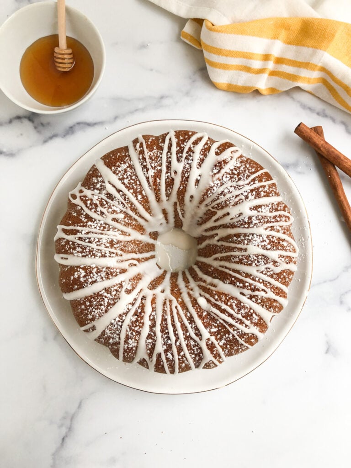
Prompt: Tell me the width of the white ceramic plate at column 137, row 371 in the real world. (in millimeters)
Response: ~283 mm

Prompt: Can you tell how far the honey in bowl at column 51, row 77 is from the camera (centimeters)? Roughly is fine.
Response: ~65 cm

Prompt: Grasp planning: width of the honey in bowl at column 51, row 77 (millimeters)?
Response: ~76 mm

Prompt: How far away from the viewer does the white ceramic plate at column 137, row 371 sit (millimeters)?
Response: ~646 mm

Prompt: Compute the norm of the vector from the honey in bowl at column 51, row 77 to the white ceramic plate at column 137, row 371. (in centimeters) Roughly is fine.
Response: ~32 cm

